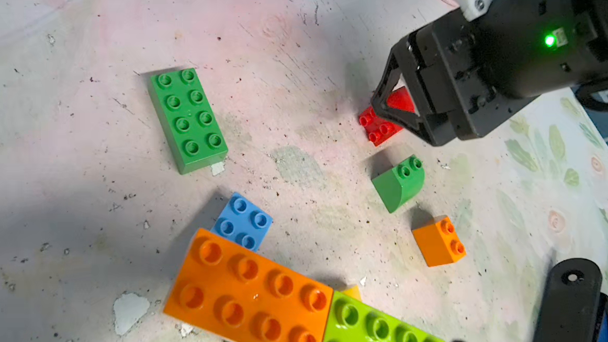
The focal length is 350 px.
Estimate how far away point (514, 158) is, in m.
0.400
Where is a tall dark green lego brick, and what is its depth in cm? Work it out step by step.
Pixel: (397, 185)
Endpoints: (380, 197), (424, 170)
Size in pixels = √((424 - 380)² + (197 - 170)²) = 52 px
Actual size ≈ 4.2 cm
Depth = focal length × actual size / size in pixels = 350 × 4.2 / 52 = 28.3 cm
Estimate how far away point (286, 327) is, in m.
0.138
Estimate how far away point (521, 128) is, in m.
0.429
